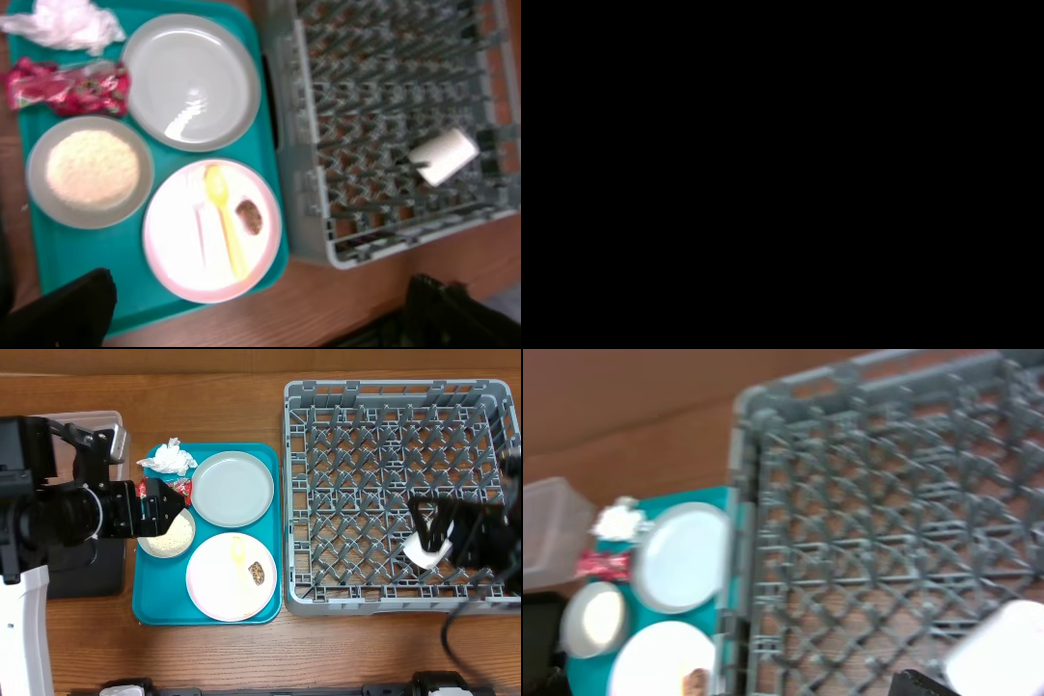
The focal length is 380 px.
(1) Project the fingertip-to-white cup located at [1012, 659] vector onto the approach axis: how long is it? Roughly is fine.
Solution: 168 mm
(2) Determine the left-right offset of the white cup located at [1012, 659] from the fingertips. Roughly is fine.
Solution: 227 mm right
